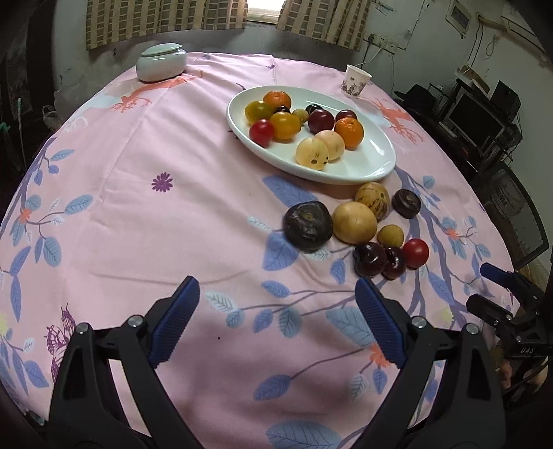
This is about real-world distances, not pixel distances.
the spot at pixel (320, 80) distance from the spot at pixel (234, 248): 563 mm.
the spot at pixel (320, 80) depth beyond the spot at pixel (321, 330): 365 mm.
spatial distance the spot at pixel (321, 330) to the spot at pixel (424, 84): 1739 mm.
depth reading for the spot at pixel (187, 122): 277 mm.
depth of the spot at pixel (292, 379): 113 mm.
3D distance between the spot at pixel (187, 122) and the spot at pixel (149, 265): 226 mm.
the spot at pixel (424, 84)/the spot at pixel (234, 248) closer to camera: The spot at pixel (234, 248).
